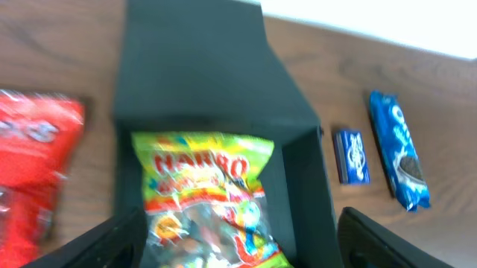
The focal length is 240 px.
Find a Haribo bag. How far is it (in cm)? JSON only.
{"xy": [204, 194], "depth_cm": 24.8}
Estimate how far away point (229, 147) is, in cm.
26.1
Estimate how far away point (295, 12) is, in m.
0.43
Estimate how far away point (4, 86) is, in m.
0.23
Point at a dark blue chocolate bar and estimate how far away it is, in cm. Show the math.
Position in the image: (399, 155)
Opposite edges: (378, 92), (416, 209)
Size in the image = sqrt((416 - 378)**2 + (209 - 92)**2) = 123 px
Real size ~ 18.8 cm
Depth = focal length * real size / size in the image = 240 * 18.8 / 123 = 36.7 cm
